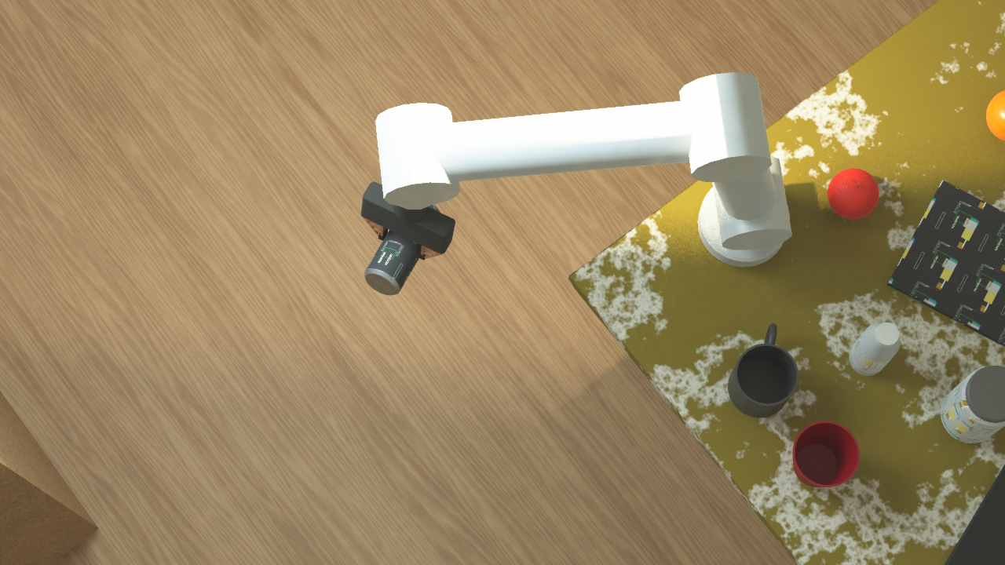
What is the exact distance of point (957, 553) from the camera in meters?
2.54

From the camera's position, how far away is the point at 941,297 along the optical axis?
103.55 inches

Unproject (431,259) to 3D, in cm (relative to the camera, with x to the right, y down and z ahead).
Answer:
(-12.3, -4.0, 334.2)

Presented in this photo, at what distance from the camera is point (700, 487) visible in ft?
10.63

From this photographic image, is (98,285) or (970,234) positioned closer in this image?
(970,234)

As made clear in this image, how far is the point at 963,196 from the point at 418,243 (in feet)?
2.51

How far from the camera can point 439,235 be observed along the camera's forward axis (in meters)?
2.48

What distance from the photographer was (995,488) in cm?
256.0

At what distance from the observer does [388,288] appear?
253.6 cm

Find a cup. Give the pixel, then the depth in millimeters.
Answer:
(825, 454), 2579 millimeters

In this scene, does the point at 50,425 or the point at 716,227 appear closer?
the point at 716,227

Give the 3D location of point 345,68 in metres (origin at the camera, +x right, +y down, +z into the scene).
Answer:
(-0.280, -0.380, 3.433)

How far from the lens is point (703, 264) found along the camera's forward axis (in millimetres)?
2651

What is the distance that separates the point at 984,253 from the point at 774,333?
33.4cm

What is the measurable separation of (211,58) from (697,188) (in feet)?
3.69

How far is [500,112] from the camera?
3.41 meters

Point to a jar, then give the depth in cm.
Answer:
(976, 406), 244.9 cm

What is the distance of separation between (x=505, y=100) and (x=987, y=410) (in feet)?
4.08
